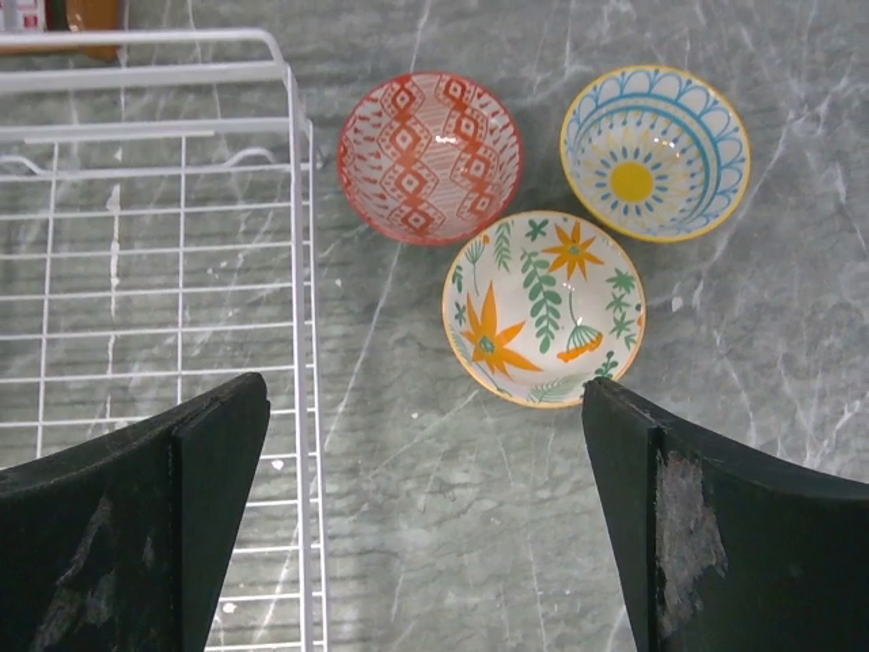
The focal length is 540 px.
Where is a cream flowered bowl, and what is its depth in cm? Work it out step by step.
Location: (545, 302)
Edges: (460, 361), (626, 256)
Apparent size = √((626 − 460)² + (361 − 256)²) = 196 px
True size ≈ 12.1 cm
Depth = focal length × true size ÷ apparent size = 540 × 12.1 ÷ 196 = 33.3 cm
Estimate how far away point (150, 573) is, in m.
0.090
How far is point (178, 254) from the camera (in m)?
0.382
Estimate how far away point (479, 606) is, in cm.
34.5
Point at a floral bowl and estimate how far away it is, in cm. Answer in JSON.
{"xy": [656, 152], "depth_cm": 38.6}
